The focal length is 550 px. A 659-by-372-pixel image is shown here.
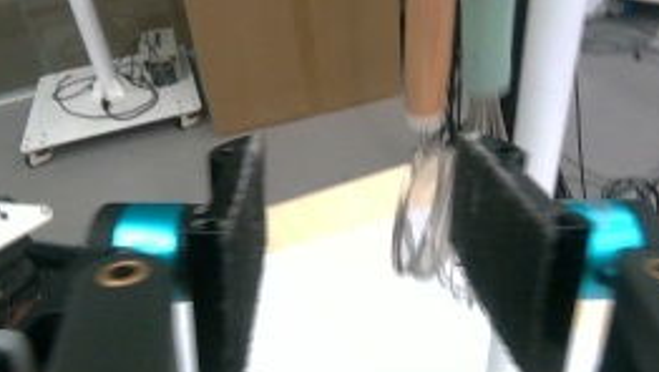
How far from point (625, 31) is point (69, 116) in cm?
230.0

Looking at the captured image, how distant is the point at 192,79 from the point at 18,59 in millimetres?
840

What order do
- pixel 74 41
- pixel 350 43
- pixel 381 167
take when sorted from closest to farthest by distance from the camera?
pixel 381 167 → pixel 350 43 → pixel 74 41

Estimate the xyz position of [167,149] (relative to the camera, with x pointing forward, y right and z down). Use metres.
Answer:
(1.928, -0.582, -0.132)

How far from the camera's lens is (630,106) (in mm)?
1915

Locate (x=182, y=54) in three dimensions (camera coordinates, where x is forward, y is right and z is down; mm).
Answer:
(2246, -620, -556)

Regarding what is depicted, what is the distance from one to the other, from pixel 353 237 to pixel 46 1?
86.53 inches

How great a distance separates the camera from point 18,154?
2005 mm

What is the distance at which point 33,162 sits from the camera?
6.276ft

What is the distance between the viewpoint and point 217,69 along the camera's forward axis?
6.005 feet

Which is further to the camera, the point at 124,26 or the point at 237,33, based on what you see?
the point at 124,26

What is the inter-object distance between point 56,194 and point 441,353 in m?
1.645

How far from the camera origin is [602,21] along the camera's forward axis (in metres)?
2.440

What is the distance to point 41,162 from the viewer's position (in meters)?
1.934

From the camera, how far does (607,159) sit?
5.599 feet

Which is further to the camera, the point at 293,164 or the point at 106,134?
the point at 106,134

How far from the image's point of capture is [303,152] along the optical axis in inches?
73.69

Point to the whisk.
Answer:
[431,46]
